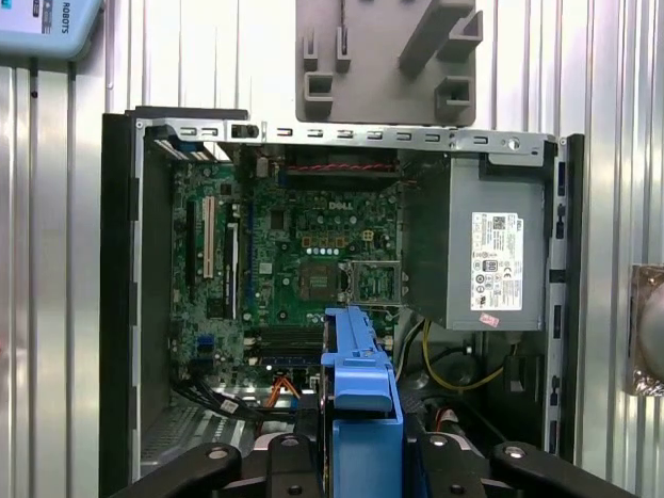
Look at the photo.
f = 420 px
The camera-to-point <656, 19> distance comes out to 51.9 centimetres.
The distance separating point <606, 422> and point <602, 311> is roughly 13.8 centimetres.
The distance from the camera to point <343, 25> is 46.7 centimetres.
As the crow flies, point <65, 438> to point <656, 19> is 85.4 centimetres.
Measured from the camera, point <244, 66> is 47.7 centimetres away.
